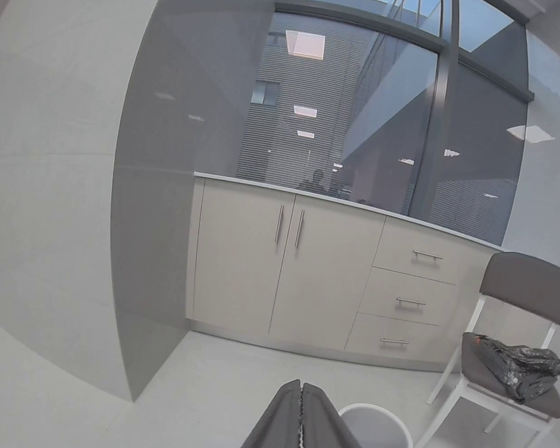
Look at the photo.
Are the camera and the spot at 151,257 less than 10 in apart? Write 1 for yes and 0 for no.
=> 0
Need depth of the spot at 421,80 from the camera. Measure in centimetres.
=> 132.5 cm.
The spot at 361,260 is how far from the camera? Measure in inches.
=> 36.6 in.
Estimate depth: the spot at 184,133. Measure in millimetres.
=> 779 mm.
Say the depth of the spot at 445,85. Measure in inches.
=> 49.3 in.
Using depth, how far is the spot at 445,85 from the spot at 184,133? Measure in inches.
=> 63.1 in.
